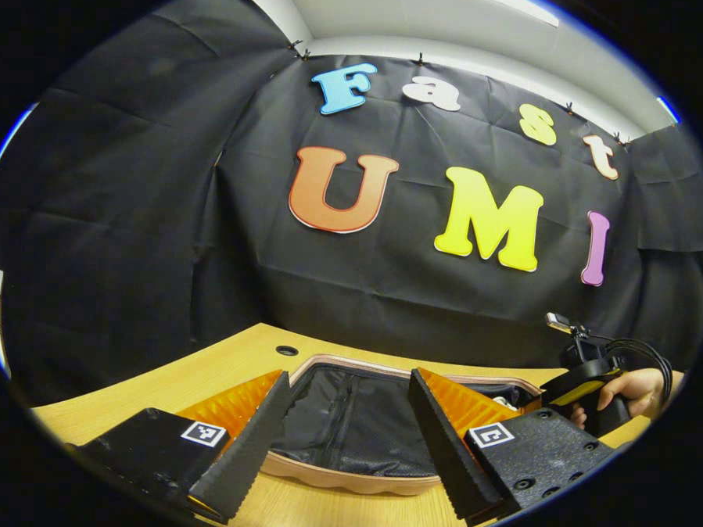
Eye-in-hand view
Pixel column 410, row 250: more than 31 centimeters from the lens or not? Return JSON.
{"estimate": true}
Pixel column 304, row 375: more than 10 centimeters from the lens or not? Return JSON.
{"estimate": true}
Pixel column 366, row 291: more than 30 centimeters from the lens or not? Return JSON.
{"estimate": true}
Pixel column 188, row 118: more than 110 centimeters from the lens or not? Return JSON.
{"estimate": false}
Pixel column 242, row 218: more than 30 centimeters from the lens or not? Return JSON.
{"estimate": true}
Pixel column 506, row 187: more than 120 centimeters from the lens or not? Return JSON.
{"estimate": false}
